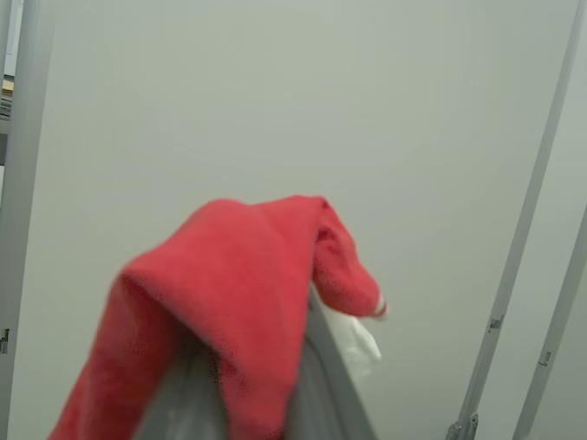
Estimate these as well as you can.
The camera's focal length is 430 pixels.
[request] Compared with the point at x=27, y=104, is the point at x=311, y=3 closer to the camera?
Options: Yes | No
[reply] No
[request] Could you estimate how far the point at x=162, y=72 is from the camera?
Options: 19 inches | 41 inches
[reply] 19 inches
[request] Tell me which of the point at x=62, y=378 and the point at x=538, y=72 is more distant from the lens.
Options: the point at x=538, y=72 | the point at x=62, y=378
[reply] the point at x=538, y=72
[request] please estimate depth for the point at x=498, y=309
Options: 25 inches | 37 inches
[reply] 37 inches
[request] What is the Euclidean distance between the point at x=538, y=72 and the point at x=162, y=72?
Options: 53 inches | 28 inches
[reply] 28 inches
